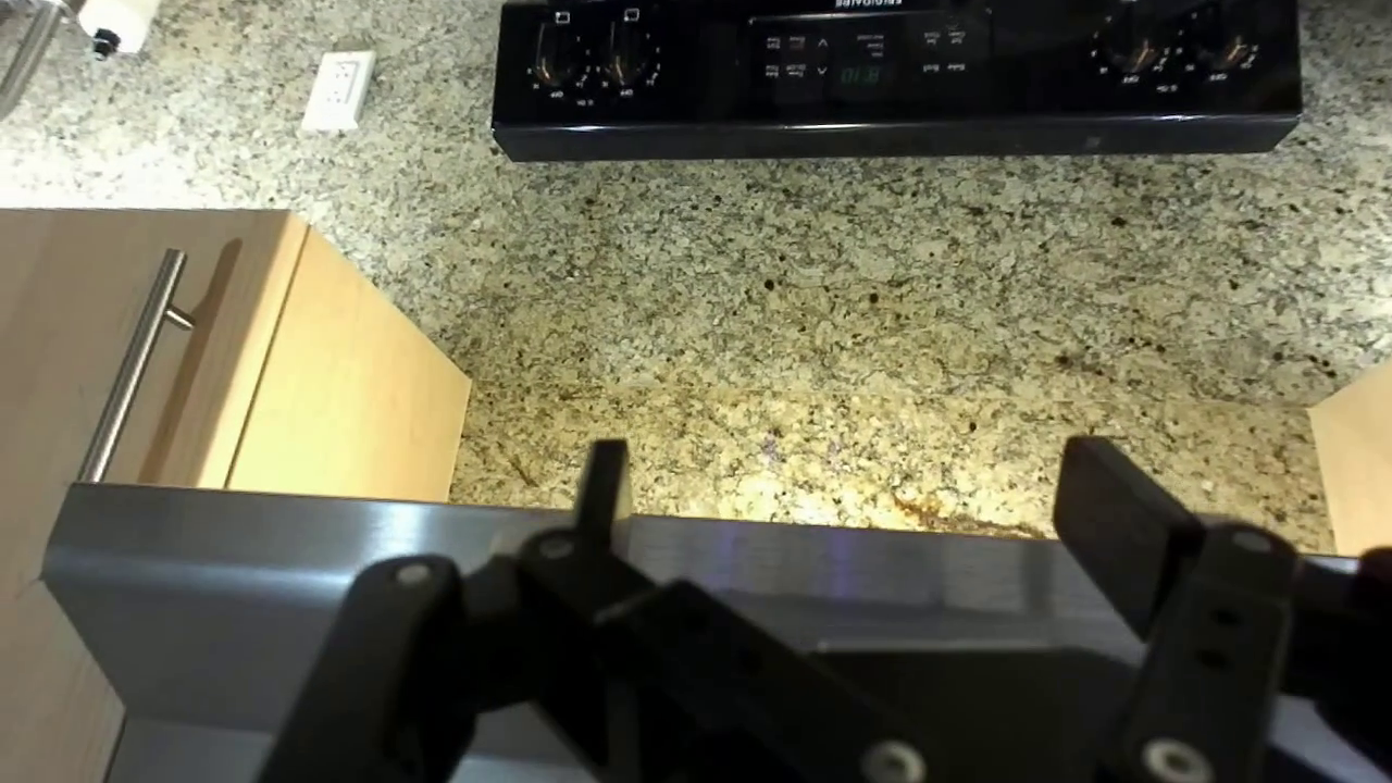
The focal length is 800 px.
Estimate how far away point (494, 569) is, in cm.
11.8
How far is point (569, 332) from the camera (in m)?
0.81
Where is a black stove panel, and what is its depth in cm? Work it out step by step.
Location: (902, 77)
Edge pixels: (496, 81), (1301, 81)
Span in the image = 1301 - 496 = 805 px
Real span: about 75.6 cm
Depth = focal length * real span / span in the image = 800 * 75.6 / 805 = 75.1 cm
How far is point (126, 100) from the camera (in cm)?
100.1
